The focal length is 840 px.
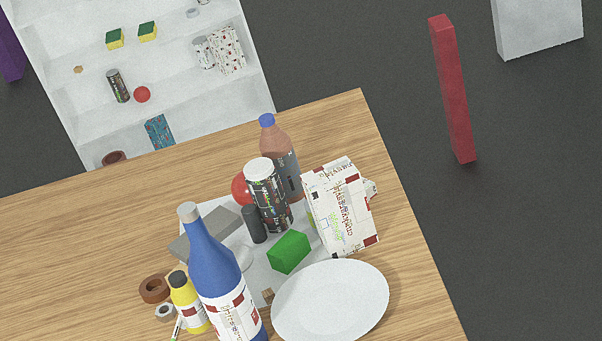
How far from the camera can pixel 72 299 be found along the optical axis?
1.607 meters

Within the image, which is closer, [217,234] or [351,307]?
[351,307]

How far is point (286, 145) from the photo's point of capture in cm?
159.5

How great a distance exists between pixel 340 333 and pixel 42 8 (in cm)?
201.7

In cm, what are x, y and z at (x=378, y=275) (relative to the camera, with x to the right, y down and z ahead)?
(13.1, 17.7, 141.6)

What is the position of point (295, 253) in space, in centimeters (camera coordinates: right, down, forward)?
(-1.0, 15.0, 150.7)

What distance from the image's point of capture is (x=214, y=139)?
192.9 centimetres

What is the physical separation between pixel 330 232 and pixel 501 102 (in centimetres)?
184.0

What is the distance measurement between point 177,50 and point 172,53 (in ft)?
0.088

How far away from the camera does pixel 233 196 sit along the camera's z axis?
5.440 feet

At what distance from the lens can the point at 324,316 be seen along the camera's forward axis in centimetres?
139.5

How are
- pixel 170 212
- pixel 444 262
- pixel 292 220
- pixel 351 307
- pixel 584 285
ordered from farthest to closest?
pixel 444 262 → pixel 584 285 → pixel 170 212 → pixel 292 220 → pixel 351 307

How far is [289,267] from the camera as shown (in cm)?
150.3

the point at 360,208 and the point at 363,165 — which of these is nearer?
the point at 360,208

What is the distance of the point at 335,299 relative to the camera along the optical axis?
141.9 cm

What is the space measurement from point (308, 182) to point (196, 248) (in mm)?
265

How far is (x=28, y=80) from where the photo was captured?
172.24 inches
